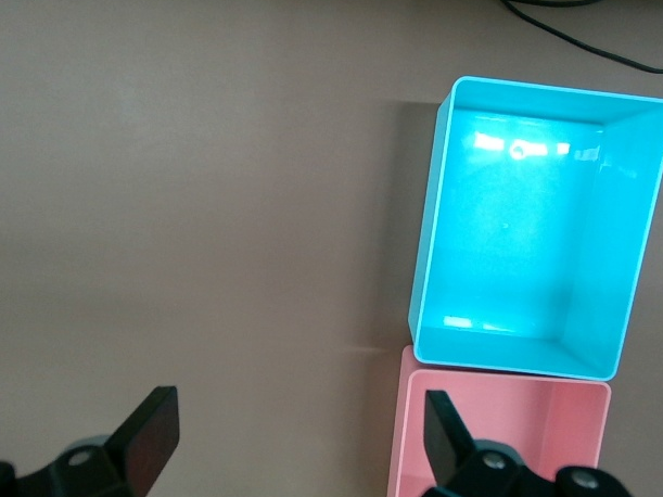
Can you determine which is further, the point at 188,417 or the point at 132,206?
the point at 188,417

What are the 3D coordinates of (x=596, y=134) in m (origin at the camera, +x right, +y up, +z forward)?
(0.351, 0.152, 0.550)

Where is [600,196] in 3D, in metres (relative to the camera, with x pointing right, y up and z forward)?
(0.354, 0.068, 0.547)

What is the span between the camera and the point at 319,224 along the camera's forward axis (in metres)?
0.57

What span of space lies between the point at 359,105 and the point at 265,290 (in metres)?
0.28

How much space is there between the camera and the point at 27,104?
0.55m

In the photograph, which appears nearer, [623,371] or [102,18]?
[102,18]

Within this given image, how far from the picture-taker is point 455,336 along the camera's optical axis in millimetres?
568

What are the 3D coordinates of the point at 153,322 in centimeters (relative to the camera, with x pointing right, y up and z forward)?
(-25.0, -10.5, 59.0)

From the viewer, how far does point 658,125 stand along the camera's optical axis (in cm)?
46.2

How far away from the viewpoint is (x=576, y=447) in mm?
549

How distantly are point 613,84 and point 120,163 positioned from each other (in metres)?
0.66

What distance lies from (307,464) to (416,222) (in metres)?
0.39

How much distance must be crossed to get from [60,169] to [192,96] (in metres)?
0.21

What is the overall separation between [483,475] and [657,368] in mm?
666

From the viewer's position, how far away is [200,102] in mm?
544

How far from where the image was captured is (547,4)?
20.52 inches

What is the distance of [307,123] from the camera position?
54.7cm

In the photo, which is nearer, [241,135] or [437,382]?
[241,135]

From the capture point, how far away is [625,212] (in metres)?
0.50

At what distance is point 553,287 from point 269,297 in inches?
15.60
